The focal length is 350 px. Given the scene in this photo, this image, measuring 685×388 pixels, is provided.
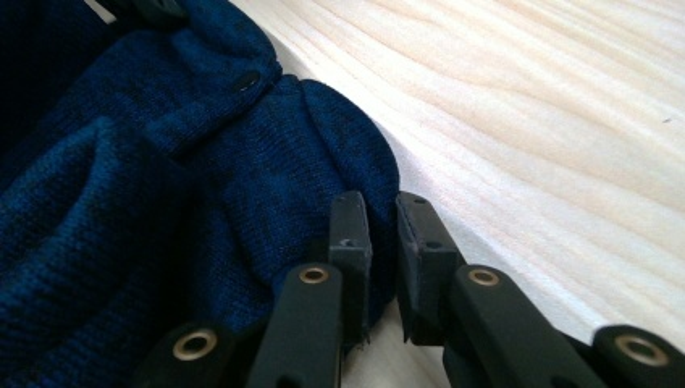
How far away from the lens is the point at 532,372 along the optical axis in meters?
0.047

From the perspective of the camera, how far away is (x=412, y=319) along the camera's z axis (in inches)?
2.92

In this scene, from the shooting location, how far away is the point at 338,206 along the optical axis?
3.47 inches

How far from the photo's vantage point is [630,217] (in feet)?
0.360

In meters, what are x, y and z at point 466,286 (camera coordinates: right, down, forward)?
(0.023, 0.017, 0.064)

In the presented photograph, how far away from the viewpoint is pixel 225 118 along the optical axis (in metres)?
0.112

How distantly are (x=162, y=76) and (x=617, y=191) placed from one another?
0.165m

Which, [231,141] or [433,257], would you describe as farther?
[231,141]

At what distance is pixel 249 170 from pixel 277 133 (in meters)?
0.014

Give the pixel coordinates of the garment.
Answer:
(121,227)

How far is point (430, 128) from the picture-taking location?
5.20 inches

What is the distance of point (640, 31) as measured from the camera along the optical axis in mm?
135

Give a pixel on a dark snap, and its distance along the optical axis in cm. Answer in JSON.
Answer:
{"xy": [246, 80], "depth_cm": 12.0}

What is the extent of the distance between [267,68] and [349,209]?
65 mm

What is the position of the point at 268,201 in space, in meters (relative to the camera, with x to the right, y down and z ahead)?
(-0.020, 0.002, 0.096)

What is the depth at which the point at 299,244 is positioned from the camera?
91 mm

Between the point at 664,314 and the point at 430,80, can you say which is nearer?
the point at 664,314

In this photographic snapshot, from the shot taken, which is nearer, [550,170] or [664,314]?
[664,314]

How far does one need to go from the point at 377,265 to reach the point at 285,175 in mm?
36
